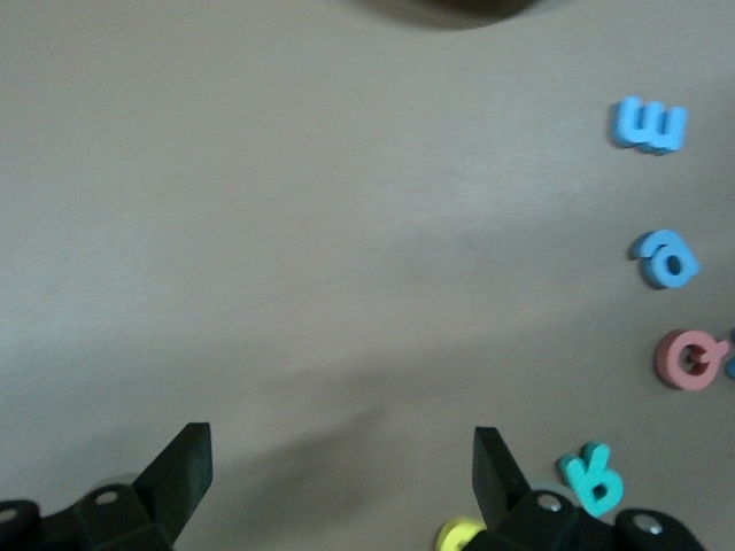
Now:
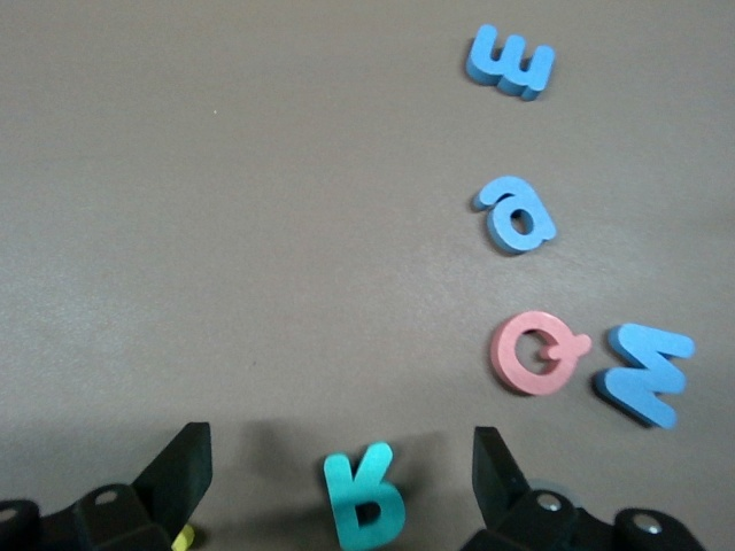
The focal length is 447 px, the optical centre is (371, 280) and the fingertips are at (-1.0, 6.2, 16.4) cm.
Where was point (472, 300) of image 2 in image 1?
[633, 325]
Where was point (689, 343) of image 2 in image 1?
out of view
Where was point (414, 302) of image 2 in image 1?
[583, 330]
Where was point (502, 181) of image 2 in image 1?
[656, 235]
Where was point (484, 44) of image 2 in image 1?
[629, 117]
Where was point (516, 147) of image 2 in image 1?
[658, 199]
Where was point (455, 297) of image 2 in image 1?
[618, 324]
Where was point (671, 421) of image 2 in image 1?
out of view
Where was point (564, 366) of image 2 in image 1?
[712, 368]
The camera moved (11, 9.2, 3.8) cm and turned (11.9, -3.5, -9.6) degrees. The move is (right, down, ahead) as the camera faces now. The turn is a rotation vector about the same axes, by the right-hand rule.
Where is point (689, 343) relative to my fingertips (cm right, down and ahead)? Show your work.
Match in image 1: out of view, so can't triangulate
Estimated depth ≈ 18.0 cm
Right of the camera ≈ 13.0 cm
Down from the camera ≈ 2.6 cm
Offset = (right, down, depth) - fingertips = (13.0, 2.6, 18.0) - (-1.0, 6.2, 16.4) = (14.0, -3.6, 1.6) cm
Would the fingertips close on that exact spot? no
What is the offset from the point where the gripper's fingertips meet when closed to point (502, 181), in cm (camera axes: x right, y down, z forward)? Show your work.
Match in image 1: (656, 235)
Lens distortion: small
Without the rotation = (656, 235) rotated by (-11.9, 3.5, 9.6) degrees = (696, 381)
Parallax in y = 381 - 181 = 200 px
Pixels from centre = 381 - 280 = 101 px
Depth = (focal length * move down - pixels from centre * move ahead) / parallax = (447 * 9.2 - 101 * 3.8) / 200 = (4112.4 - 383.8) / 200 = 3728.6 / 200 = 18.6 cm
Right of the camera = (x - centre x) * depth / focal length = (502 - 371) * 18.6 / 447 = 5.5 cm
Down from the camera = (y - centre y) * depth / focal length = (181 - 280) * 18.6 / 447 = -4.1 cm
Offset = (right, down, depth) - fingertips = (5.5, -4.1, 18.6) - (-1.0, 6.2, 16.4) = (6.5, -10.3, 2.2) cm
Would the fingertips close on that exact spot? no
